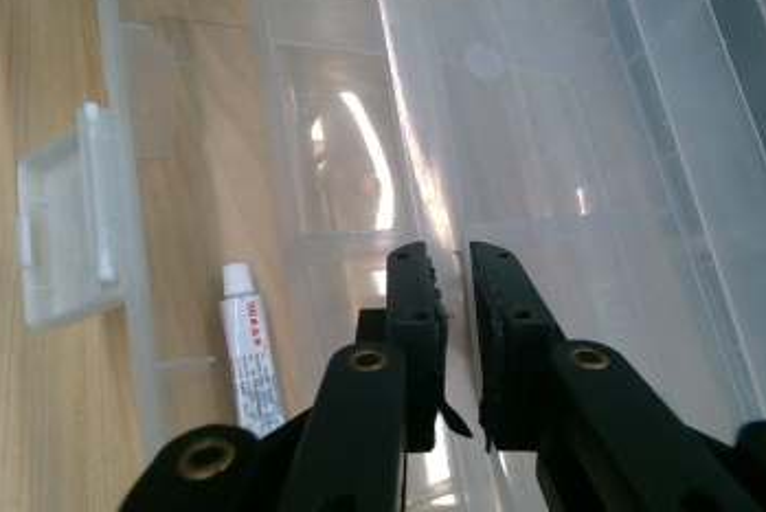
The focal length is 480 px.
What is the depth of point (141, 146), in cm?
25.6
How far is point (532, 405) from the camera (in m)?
0.075
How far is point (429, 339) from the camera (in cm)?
7.8
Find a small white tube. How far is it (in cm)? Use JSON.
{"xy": [251, 365], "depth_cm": 22.7}
